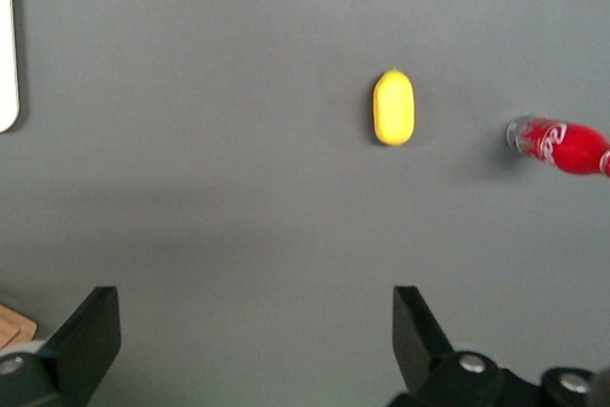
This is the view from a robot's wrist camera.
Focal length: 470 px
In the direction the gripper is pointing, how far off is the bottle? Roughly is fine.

~12in

